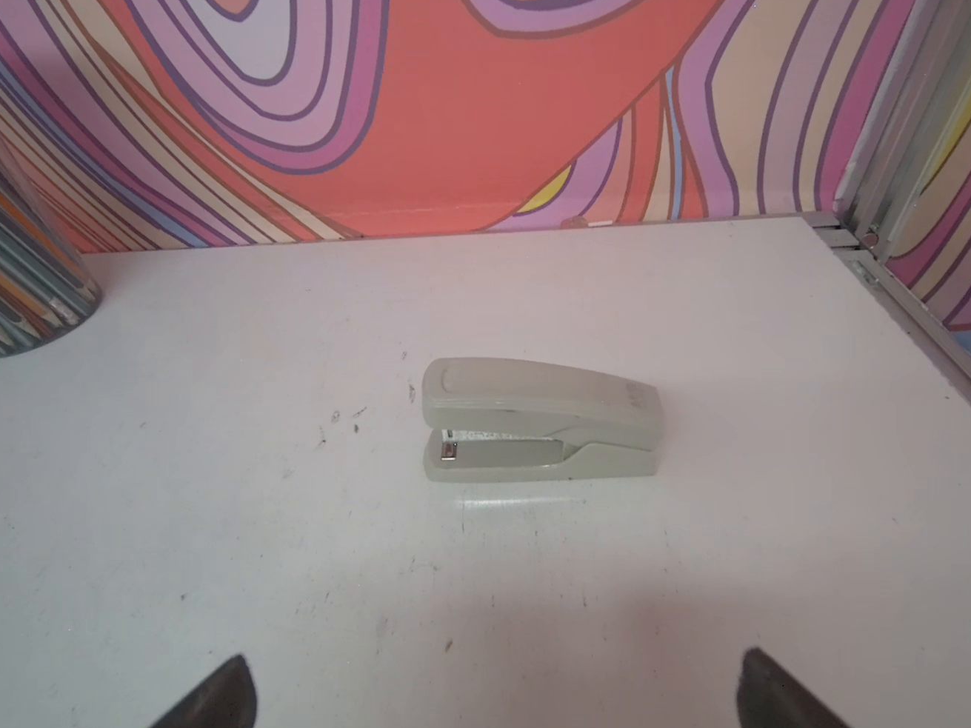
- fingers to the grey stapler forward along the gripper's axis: 12cm
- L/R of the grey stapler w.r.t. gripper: right
